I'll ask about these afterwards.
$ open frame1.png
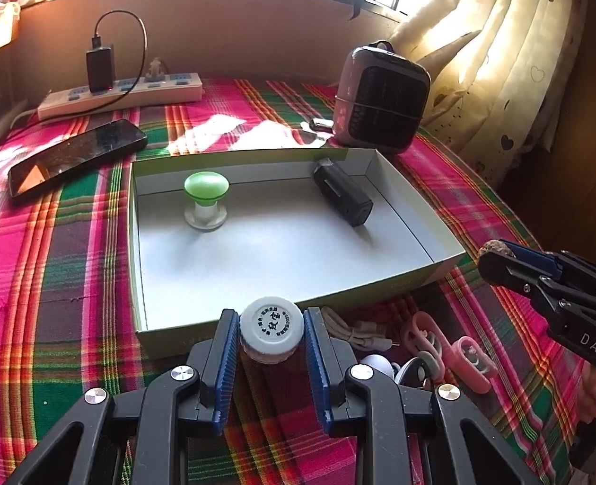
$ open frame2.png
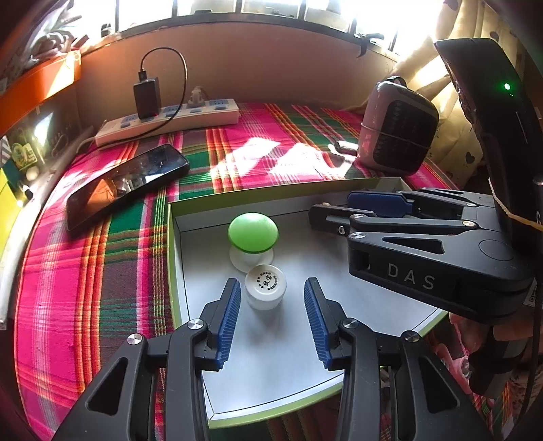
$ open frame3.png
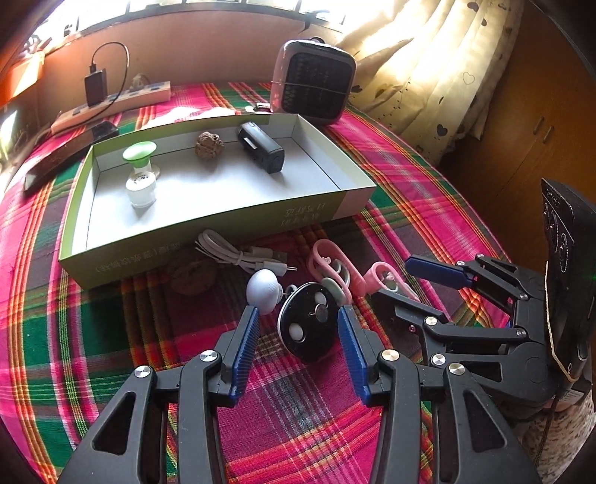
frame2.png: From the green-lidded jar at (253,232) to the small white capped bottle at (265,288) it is 1.5 inches.
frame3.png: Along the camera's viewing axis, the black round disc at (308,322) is 4.7 inches out.
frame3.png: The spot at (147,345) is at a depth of 4.1 inches.
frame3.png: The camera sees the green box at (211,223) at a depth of 5.0 inches.
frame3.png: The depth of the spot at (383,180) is 10.5 inches.
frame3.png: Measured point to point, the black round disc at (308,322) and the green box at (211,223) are 3.1 inches apart.
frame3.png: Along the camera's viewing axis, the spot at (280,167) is 8.4 inches out.
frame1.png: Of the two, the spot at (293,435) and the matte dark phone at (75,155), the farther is the matte dark phone at (75,155).
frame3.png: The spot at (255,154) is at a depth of 8.1 inches.
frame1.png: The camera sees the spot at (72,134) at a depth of 10.4 inches.
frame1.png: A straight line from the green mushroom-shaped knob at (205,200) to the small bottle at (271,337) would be 4.6 inches long.
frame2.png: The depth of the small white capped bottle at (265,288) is 4.9 inches.
